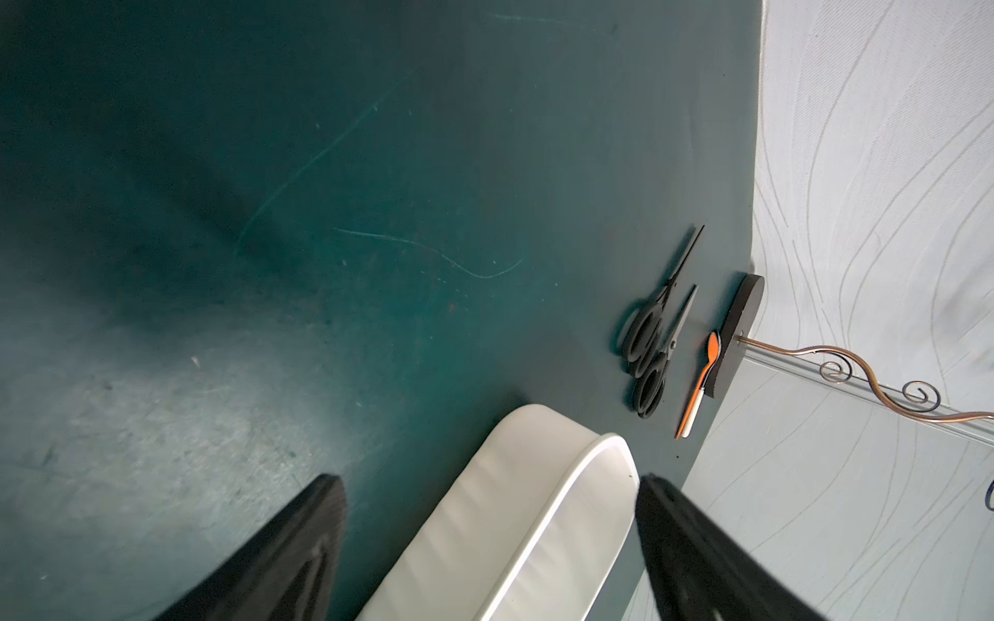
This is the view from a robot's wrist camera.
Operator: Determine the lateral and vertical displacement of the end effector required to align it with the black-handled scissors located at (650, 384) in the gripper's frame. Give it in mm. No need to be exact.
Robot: The gripper should go 183 millimeters to the right and 175 millimeters down.
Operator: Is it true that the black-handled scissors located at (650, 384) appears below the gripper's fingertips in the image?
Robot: No.
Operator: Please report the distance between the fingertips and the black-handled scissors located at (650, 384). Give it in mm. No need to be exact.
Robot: Around 361 millimeters, I'd say.
